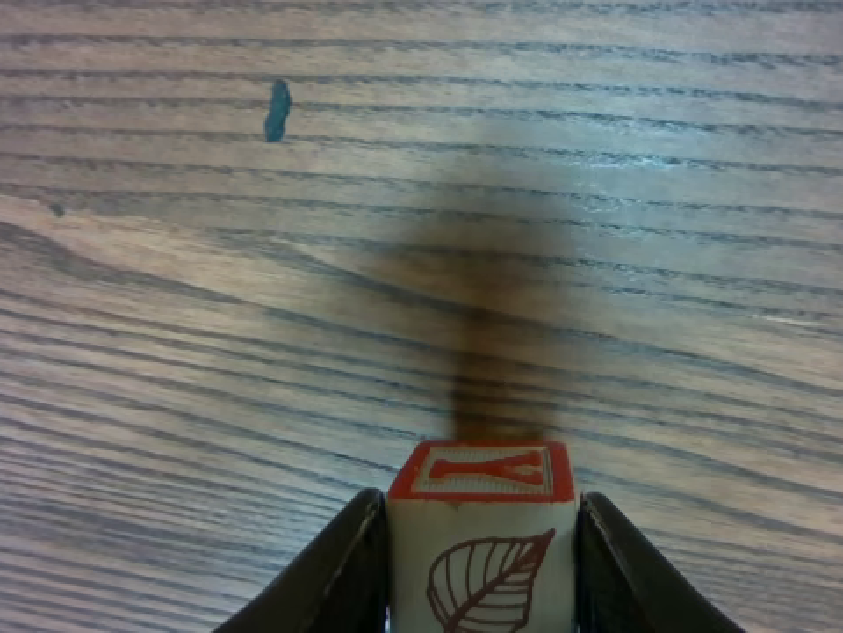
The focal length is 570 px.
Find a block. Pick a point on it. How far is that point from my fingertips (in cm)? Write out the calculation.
Where the fingertips would meet: pixel (480, 523), depth ≈ 9.5 cm
Block: pixel (480, 493), depth ≈ 9.0 cm
Forward = object depth - fingertip depth = 9.0 - 9.5 = -0.5 cm
Right of the fingertips ≈ 0.0 cm
Down from the fingertips ≈ -0.7 cm
Straight-line distance = √(forward² + right² + down²) = √((-0.5)² + 0.0² + (-0.7)²) = 0.9 cm
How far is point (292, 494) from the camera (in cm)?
13.4
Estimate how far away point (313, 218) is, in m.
0.13
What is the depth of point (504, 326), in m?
0.13
